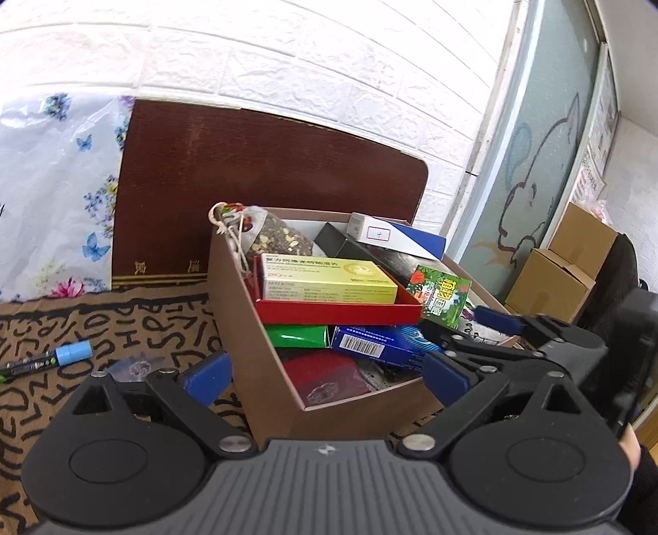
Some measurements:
[INFO] line length the patterned cloth at (x=100, y=325) to the brown cardboard box at (x=247, y=329): 7.7 inches.
[INFO] line length the point at (x=379, y=96) to the point at (x=166, y=253): 15.7 inches.
[INFO] line length the point at (x=186, y=48) to the point at (x=363, y=349): 14.6 inches.
[INFO] line length the point at (x=256, y=404) to the point at (x=426, y=314): 6.5 inches.
[INFO] far object the patterned cloth at (x=100, y=325) vs the point at (x=363, y=349): The patterned cloth at (x=100, y=325).
